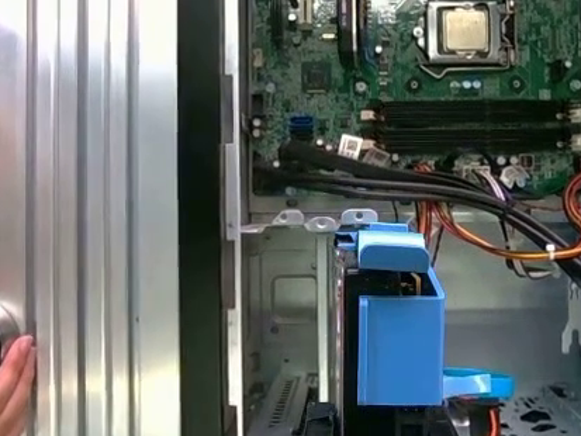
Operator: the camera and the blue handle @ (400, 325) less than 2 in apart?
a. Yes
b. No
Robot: b
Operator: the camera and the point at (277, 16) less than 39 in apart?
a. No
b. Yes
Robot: b
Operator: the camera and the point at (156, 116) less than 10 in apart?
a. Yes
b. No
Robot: b
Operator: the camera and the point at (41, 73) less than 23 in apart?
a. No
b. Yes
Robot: b
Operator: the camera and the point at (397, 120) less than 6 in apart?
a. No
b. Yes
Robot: a
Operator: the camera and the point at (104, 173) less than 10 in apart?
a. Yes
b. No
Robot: b
